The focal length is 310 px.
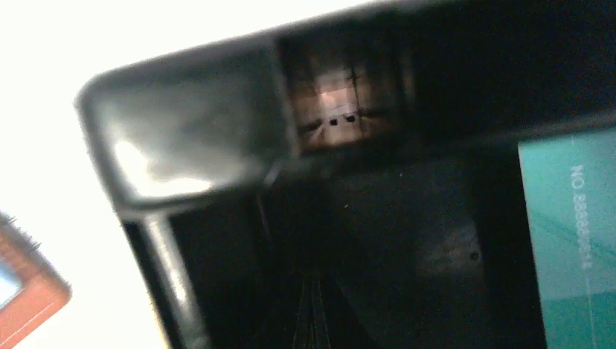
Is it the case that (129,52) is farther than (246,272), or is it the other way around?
(246,272)

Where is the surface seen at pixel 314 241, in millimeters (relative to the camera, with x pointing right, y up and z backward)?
(2, -25, -119)

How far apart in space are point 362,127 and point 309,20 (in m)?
0.037

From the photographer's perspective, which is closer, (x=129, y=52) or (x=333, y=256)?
(x=129, y=52)

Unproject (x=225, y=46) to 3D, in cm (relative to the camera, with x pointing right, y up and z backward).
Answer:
(-2.6, 4.0, -9.6)

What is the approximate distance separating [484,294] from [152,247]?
13.2 cm

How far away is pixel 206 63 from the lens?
97mm

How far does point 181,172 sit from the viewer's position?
0.105m

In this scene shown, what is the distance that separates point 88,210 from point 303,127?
3.16 inches

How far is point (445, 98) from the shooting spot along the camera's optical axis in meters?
0.100

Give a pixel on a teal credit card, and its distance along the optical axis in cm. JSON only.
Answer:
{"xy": [567, 232], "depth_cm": 11.2}

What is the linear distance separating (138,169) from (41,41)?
4.8 cm

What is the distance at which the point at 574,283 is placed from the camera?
0.373 ft

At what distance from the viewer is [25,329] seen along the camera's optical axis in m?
0.118

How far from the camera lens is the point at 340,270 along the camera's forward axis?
0.122 metres

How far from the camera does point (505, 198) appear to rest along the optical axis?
0.116m

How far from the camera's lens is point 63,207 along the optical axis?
0.356 ft
